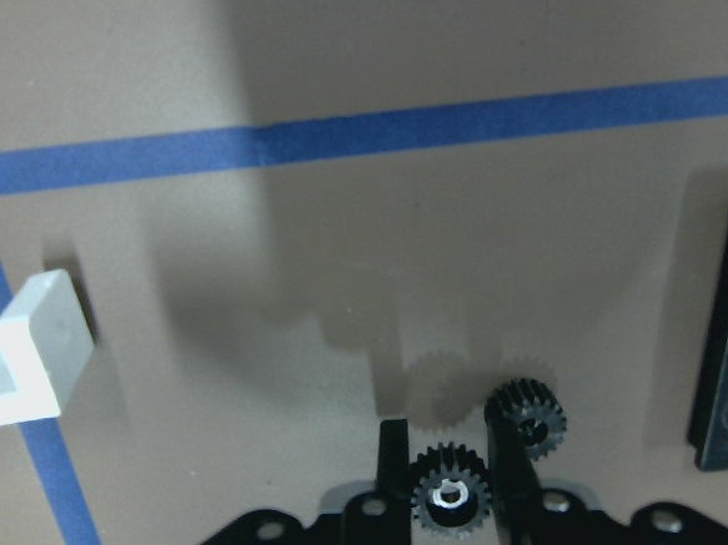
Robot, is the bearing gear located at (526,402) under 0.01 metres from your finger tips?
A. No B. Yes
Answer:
A
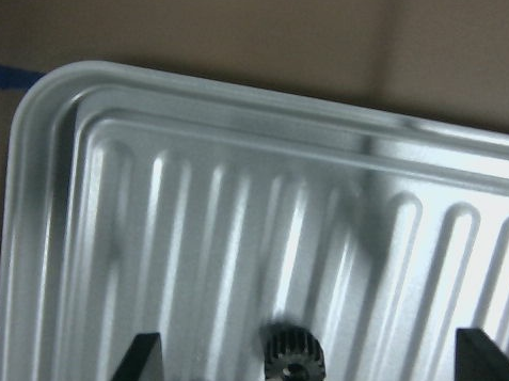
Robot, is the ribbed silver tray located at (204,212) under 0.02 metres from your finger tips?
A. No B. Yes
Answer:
A
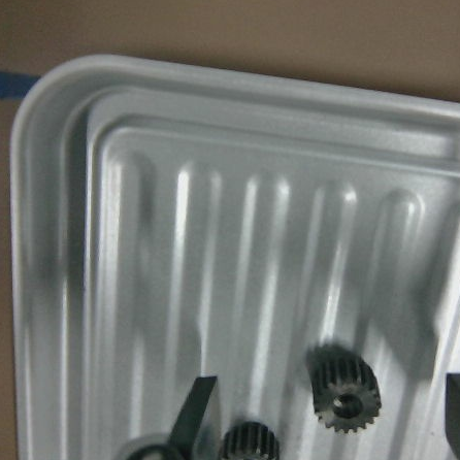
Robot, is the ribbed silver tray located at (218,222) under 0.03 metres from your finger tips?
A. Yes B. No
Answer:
B
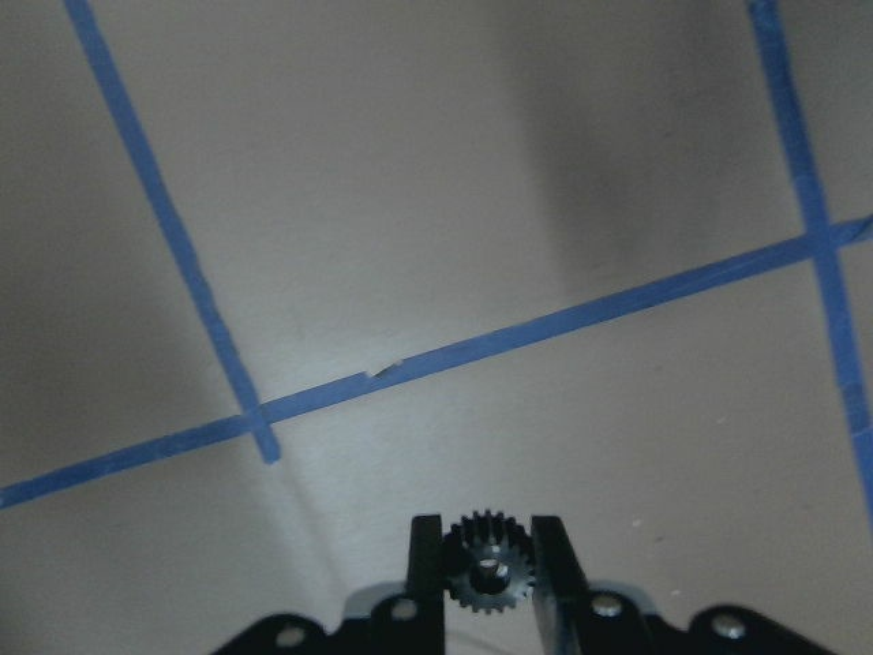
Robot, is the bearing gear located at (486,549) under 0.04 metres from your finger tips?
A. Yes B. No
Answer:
A
